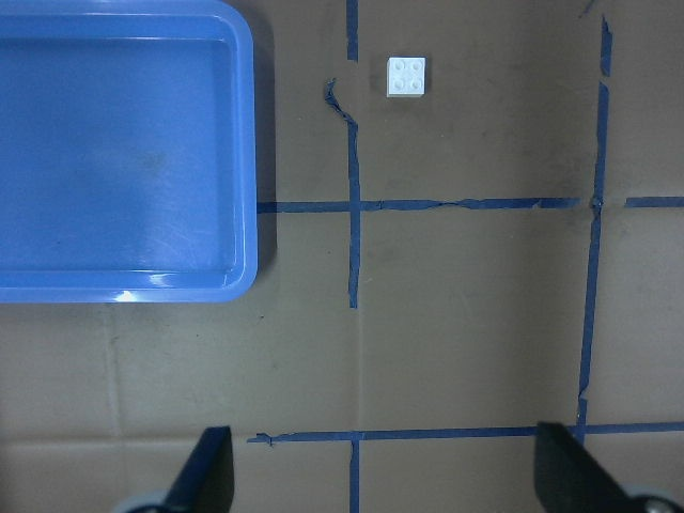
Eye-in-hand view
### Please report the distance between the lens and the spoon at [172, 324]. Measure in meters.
This photo doesn't show any spoon.

### Please compute the straight-line distance between the point at [260, 422] and the point at [662, 436]. Measure in meters.
~0.429 meters

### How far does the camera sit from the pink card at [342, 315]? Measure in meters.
This photo doesn't show any pink card.

### Find the distance between the point at [341, 444] and the camera. Measure in meters.
~0.522 meters

### Point to the tray, then give the depth in meters.
[119, 150], 0.467 meters

